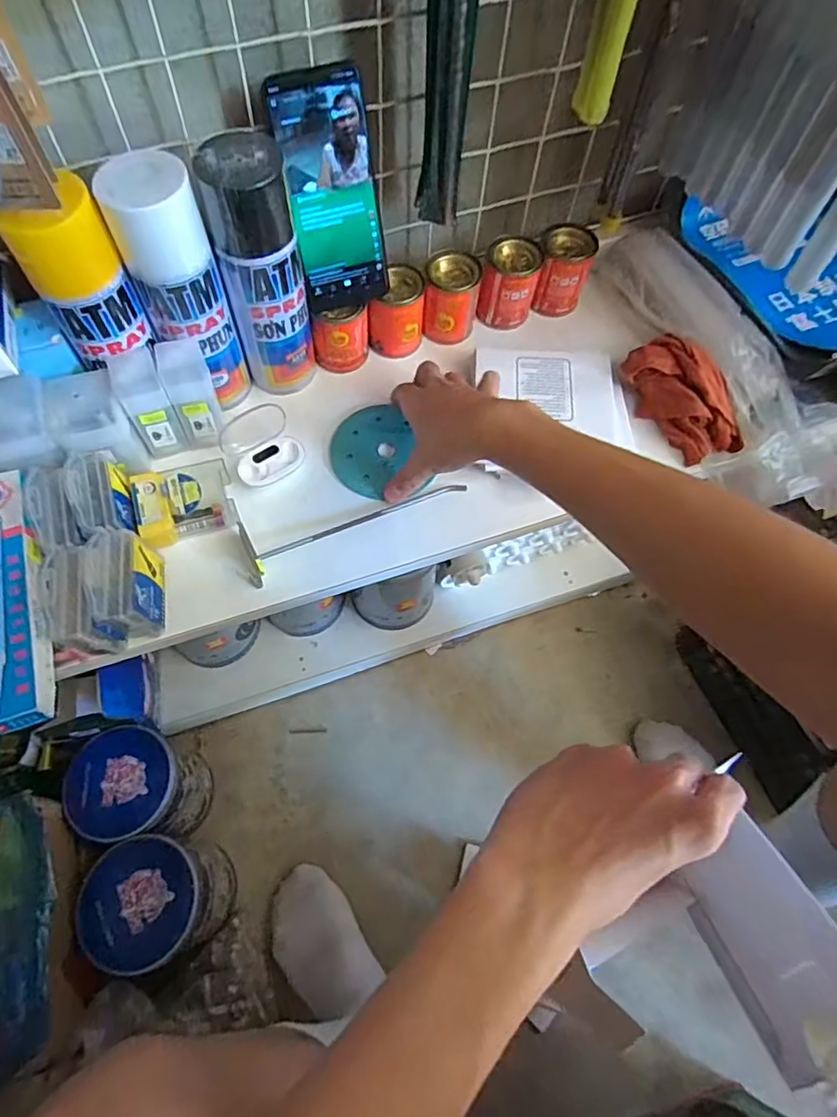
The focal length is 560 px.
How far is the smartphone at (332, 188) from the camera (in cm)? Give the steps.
Opposite edges: (306, 68), (354, 305)
Real span across the line of sight ≈ 19.7 cm
Apparent span = √((354 − 306)² + (305 − 68)²) = 242 px
Distance = focal length × real span ÷ apparent span = 560 × 19.7 ÷ 242 = 45.6 cm
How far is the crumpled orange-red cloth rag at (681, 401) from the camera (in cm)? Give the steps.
Opposite edges: (655, 338), (707, 458)
Real span across the line of sight ≈ 12.0 cm
Apparent span = √((707 − 655)² + (458 − 338)²) = 131 px
Distance = focal length × real span ÷ apparent span = 560 × 12.0 ÷ 131 = 51.3 cm
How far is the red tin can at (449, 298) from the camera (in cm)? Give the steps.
Opposite edges: (453, 251), (452, 345)
Real span across the line of sight ≈ 9.3 cm
Apparent span = √((453 − 452)² + (345 − 251)²) = 94 px
Distance = focal length × real span ÷ apparent span = 560 × 9.3 ÷ 94 = 55.4 cm
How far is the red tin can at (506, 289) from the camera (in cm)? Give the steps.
Opposite edges: (518, 236), (499, 330)
Real span across the line of sight ≈ 9.6 cm
Apparent span = √((518 − 499)² + (330 − 236)²) = 96 px
Distance = focal length × real span ÷ apparent span = 560 × 9.6 ÷ 96 = 56.0 cm
